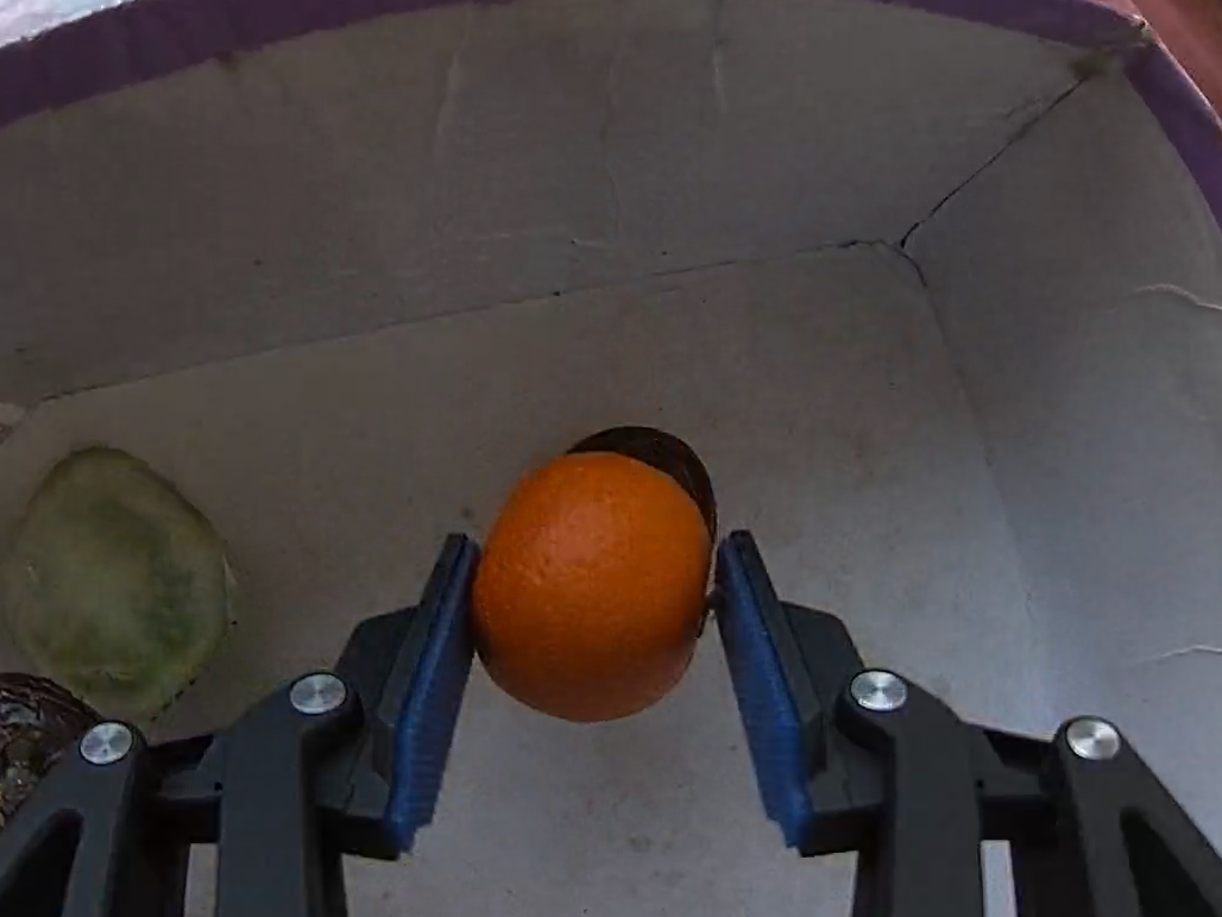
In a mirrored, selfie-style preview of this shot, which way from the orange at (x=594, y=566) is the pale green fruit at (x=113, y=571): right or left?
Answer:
right
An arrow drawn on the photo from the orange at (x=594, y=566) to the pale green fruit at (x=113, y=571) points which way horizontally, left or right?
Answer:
left
